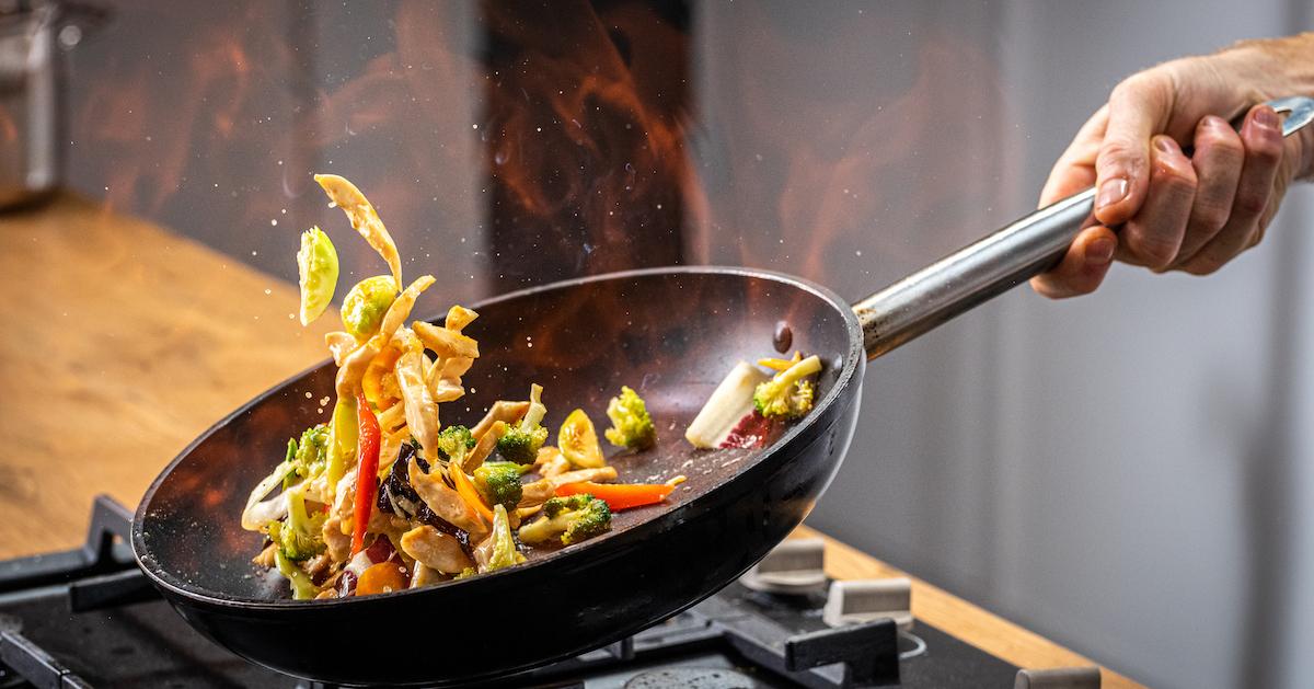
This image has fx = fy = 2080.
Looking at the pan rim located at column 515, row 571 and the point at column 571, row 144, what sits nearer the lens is the pan rim located at column 515, row 571.
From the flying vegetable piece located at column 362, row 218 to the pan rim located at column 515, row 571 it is 18.9 cm.
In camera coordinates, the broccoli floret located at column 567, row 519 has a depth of 79.0 cm.
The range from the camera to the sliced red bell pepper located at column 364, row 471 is 77.4 cm.
